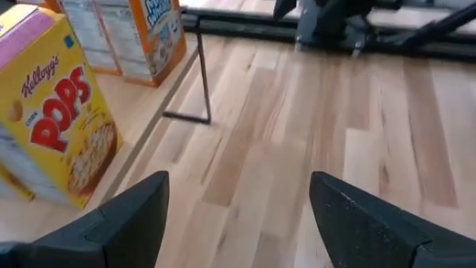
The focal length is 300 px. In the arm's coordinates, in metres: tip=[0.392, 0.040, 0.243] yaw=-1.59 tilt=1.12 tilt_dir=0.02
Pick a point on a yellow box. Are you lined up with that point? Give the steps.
Yellow box: at (41, 104)
Spot straight below the gripper: below the image
Error right in the image ≈ -0.115 m
Error up in the image ≈ 0.071 m
Image right, in the arm's axes = (cos(yaw), sin(yaw)) = (cos(-1.59), sin(-1.59)) = (-0.019, -1.000)
Image up, in the arm's axes = (-sin(yaw), cos(yaw)) = (1.000, -0.019)
Move = error right × image right + error up × image up = -0.115 × (-0.019, -1.000) + 0.071 × (1.000, -0.019) = (0.073, 0.114) m
Goal = tip + move = (0.392, 0.040) + (0.073, 0.114) = (0.465, 0.154) m
Length of the move = √(0.073² + 0.114²) = 0.135 m
Lined up (within 0.02 m)? 0.135 ≥ 0.02, so no
